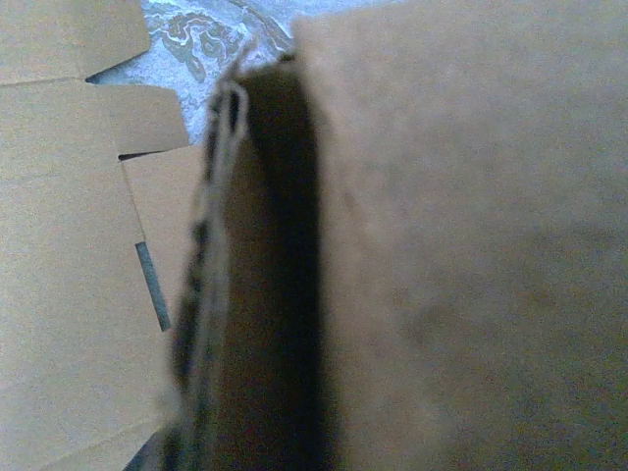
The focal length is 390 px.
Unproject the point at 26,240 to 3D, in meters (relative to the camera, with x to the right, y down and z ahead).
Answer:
(-0.174, 0.003, 0.226)

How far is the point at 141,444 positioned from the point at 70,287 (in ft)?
0.353

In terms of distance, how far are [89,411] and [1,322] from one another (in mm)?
73

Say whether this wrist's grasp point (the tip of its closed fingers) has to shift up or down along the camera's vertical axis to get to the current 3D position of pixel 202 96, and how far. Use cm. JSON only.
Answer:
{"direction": "up", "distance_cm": 13.3}

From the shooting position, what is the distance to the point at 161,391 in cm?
24.5

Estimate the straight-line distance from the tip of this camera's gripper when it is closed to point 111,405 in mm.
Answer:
204

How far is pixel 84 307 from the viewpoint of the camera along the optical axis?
0.231 metres

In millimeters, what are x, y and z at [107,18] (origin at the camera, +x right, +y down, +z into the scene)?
(-136, -141, 246)

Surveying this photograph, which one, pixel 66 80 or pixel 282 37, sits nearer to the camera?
pixel 66 80

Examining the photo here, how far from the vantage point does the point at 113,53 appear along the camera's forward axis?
0.809 ft

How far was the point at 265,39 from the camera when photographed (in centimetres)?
28.7

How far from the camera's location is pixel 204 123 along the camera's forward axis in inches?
10.53

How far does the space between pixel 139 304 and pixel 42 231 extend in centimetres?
7.1

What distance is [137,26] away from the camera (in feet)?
0.832

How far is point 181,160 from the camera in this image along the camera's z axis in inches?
10.10

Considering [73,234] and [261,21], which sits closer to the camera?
[73,234]

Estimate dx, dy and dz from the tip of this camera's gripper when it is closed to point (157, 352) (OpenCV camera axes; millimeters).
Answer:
(-104, 39, 151)

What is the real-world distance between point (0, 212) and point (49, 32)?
11.2 cm

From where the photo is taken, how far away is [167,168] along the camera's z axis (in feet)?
0.828

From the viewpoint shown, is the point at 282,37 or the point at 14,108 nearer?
the point at 14,108

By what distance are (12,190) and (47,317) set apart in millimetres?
78

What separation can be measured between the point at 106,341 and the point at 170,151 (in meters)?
0.127

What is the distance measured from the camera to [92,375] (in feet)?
0.760

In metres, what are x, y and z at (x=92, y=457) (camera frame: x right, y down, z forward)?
(-0.137, 0.135, 0.231)
